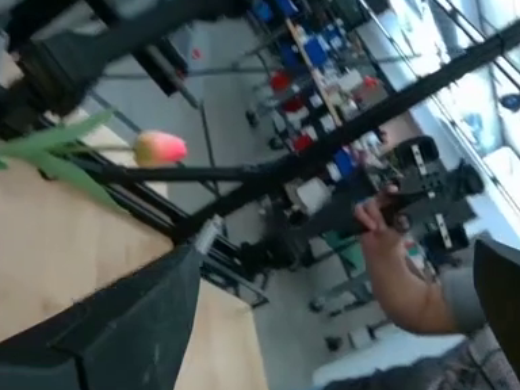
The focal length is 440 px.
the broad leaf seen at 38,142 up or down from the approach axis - Down.
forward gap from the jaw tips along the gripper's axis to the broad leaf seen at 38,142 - 0.229 m.
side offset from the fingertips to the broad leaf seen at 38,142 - 0.208 m to the left.
